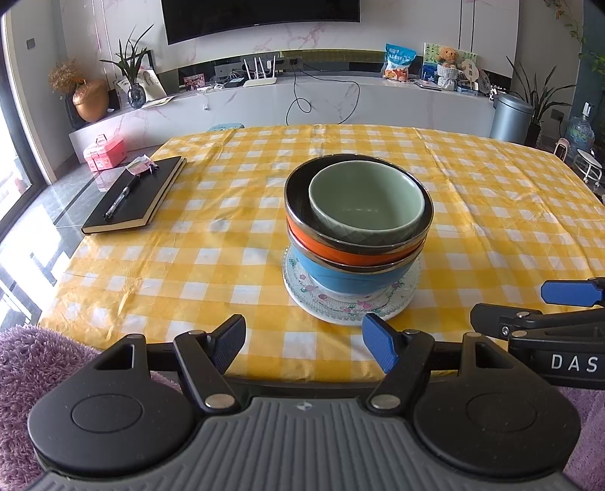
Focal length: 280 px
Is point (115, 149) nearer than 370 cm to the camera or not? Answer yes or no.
yes
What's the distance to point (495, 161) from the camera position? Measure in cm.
approx. 50.1 cm
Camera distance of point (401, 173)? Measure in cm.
approx. 24.2 cm
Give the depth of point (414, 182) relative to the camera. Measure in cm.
approx. 23.3 cm
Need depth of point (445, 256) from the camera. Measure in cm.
approx. 31.8 cm
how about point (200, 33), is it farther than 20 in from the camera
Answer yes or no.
yes
